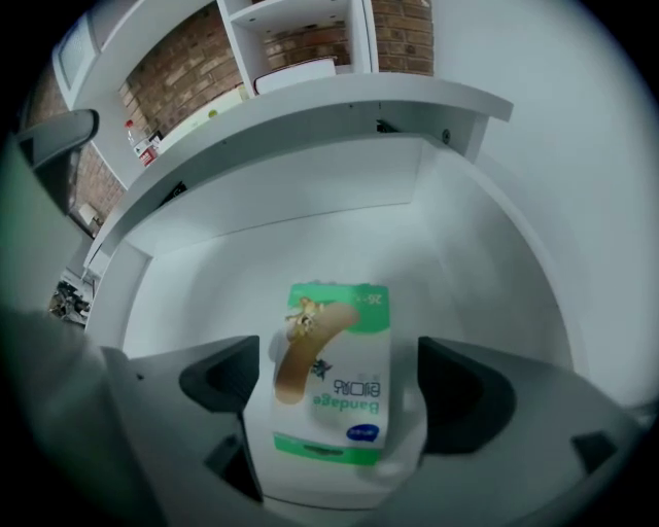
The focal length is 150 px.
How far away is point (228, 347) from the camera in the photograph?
0.06 meters

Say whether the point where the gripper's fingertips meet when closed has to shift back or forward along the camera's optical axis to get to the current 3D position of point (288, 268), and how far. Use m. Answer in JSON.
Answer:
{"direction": "forward", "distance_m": 0.043}

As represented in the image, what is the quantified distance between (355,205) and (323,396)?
0.583 ft

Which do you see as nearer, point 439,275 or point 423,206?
point 439,275

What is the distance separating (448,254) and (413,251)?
0.104 ft

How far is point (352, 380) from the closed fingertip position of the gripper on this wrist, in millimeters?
37

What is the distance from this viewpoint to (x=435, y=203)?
0.12 meters

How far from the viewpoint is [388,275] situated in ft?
0.42

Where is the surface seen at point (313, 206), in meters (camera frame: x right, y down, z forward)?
(-0.022, -0.064, 0.171)

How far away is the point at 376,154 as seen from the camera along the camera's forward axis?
122 mm

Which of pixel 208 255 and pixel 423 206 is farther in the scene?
pixel 208 255

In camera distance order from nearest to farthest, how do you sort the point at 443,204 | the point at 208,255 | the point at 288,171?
the point at 443,204, the point at 288,171, the point at 208,255

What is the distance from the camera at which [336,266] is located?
0.464 feet

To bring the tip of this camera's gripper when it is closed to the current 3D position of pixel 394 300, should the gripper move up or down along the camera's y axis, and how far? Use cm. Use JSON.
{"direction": "up", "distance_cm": 2.4}

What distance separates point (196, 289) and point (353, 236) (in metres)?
0.20

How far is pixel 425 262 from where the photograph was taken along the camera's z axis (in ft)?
0.42

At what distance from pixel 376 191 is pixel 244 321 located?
185mm

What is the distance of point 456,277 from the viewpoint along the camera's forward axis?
4.08 inches

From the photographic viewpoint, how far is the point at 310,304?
108mm

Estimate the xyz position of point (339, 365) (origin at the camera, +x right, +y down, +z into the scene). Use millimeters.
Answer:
(4, 63, 85)

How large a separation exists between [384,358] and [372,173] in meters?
0.16

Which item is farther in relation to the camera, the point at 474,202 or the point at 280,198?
the point at 280,198

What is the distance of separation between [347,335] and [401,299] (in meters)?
0.05

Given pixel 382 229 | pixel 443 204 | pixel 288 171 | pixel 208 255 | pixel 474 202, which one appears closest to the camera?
pixel 474 202

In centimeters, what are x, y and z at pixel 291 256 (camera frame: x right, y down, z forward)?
(-4.2, -0.6, 15.6)

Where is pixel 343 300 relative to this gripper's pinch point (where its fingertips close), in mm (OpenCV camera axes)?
(14, -27, 1)

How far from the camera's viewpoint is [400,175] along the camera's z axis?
0.456 feet
